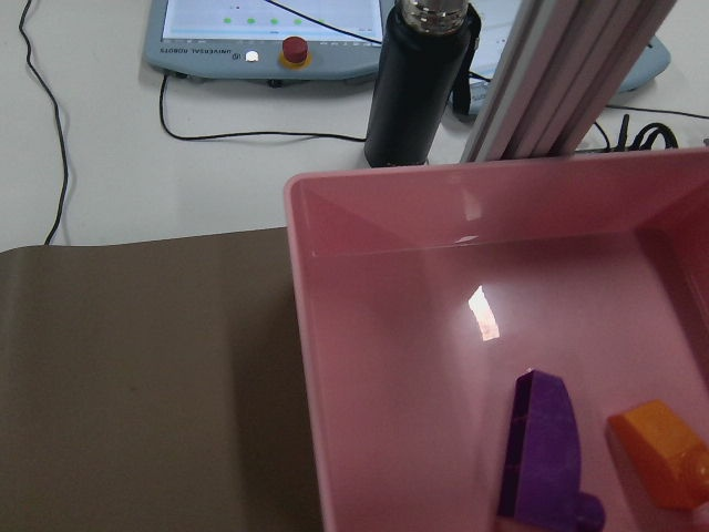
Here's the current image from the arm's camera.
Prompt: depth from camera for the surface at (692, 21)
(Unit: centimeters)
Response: 73.0 centimeters.

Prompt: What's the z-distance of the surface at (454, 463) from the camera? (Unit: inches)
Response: 13.4 inches.

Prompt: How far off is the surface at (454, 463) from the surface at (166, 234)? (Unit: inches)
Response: 14.0 inches.

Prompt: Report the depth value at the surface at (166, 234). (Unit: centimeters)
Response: 52.5 centimeters.

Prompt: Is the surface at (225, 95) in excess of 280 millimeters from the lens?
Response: Yes.

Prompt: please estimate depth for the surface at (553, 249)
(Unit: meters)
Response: 0.415 meters.

